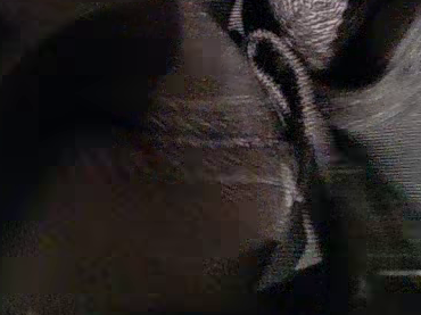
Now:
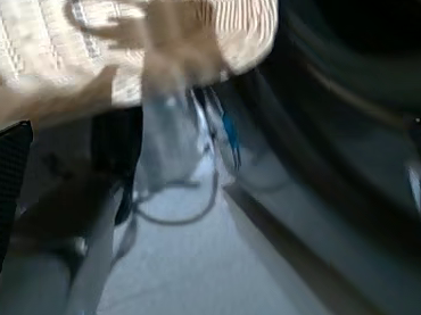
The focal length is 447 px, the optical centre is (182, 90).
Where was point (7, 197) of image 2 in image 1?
on the gripper
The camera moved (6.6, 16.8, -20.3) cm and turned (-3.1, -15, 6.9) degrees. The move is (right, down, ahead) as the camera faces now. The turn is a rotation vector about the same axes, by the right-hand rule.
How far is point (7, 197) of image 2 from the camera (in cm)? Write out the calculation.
In image 1: it moves with the camera, so can't triangulate
Depth by eye ~ 9.5 cm
